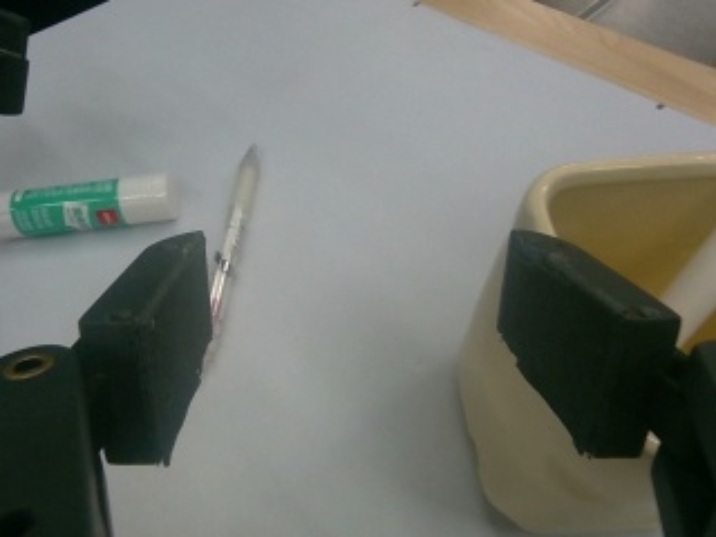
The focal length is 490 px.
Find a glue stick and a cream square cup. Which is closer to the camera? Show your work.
Glue stick: pixel (104, 204), depth ≈ 25.0 cm
Cream square cup: pixel (636, 209), depth ≈ 14.4 cm
Compare the depths: 14.4 < 25.0
Closer: cream square cup
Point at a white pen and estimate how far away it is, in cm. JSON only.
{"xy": [247, 173], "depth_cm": 28.0}
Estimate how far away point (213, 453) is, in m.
0.198
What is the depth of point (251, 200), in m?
0.274
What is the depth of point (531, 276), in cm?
9.2
